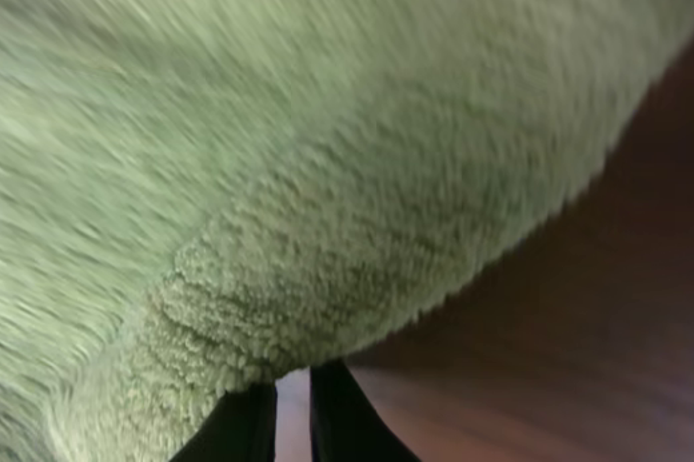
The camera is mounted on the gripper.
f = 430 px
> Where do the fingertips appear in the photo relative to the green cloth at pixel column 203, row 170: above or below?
below
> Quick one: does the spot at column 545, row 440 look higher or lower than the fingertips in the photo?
lower
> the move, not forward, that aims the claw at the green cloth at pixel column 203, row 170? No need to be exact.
2 centimeters left / 4 centimeters up
